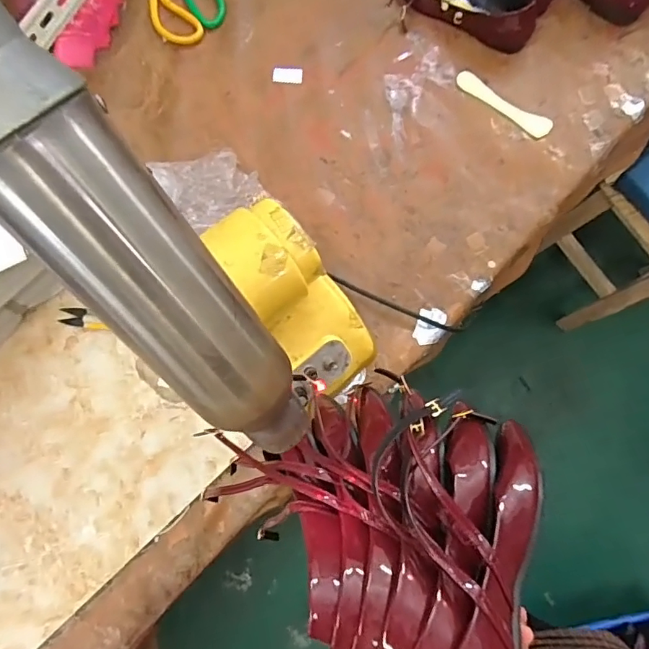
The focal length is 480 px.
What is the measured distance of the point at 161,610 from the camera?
0.55 m

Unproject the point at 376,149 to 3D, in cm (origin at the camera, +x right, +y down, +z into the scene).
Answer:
(7.1, -24.1, 66.3)

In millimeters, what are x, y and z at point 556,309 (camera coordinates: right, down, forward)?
(635, -40, 1317)

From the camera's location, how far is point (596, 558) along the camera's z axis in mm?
1361

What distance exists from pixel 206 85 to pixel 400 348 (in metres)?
0.47

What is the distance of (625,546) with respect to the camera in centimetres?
132.3

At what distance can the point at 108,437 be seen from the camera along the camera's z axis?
0.57m

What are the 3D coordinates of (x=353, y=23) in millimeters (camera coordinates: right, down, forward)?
(43, -435, 696)

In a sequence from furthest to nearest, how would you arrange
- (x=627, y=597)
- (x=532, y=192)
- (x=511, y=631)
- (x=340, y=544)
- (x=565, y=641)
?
1. (x=627, y=597)
2. (x=532, y=192)
3. (x=565, y=641)
4. (x=340, y=544)
5. (x=511, y=631)

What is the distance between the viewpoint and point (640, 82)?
672mm

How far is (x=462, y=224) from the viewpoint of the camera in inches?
25.55

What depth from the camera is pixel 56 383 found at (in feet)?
1.90

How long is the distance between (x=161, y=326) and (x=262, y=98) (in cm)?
56.3

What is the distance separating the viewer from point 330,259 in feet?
2.05

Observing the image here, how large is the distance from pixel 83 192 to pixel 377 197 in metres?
0.51

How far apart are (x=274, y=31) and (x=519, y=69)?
1.168ft

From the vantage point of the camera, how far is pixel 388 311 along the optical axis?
608mm

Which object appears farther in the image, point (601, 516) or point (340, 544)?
point (601, 516)

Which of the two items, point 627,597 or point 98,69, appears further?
point 627,597

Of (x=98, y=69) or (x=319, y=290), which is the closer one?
(x=319, y=290)

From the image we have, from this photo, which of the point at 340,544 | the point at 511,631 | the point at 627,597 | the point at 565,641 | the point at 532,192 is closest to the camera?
the point at 511,631

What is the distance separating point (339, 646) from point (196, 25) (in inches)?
30.25

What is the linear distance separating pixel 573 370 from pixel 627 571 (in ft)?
1.87
